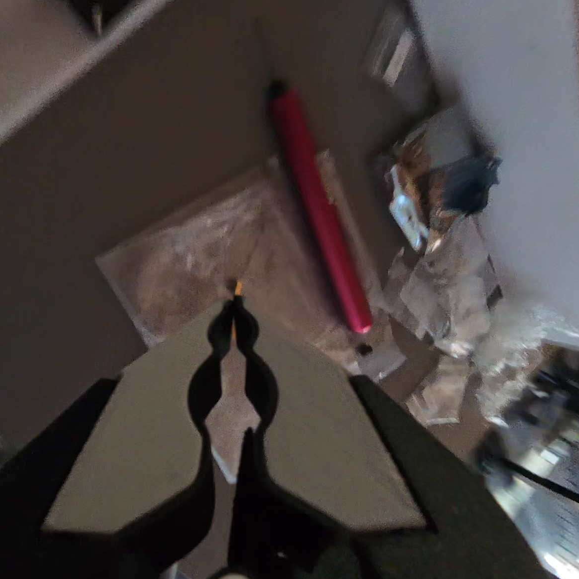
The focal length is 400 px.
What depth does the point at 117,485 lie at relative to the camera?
2.47 inches

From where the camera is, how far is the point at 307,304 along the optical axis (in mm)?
289

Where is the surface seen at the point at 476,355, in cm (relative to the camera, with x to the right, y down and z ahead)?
(16.5, 6.6, 38.8)

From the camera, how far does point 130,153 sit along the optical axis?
0.709 feet

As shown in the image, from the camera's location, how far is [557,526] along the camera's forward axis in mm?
2906

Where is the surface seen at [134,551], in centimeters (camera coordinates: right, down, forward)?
(-2.4, 4.1, 5.5)

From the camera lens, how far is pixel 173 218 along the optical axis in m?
0.232

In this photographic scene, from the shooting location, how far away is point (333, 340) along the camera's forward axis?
1.002ft

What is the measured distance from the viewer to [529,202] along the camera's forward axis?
332 mm

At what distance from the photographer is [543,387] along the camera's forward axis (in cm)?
178.5

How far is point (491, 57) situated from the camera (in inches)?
11.47

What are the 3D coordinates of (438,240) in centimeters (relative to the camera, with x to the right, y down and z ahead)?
(10.8, -3.2, 33.0)
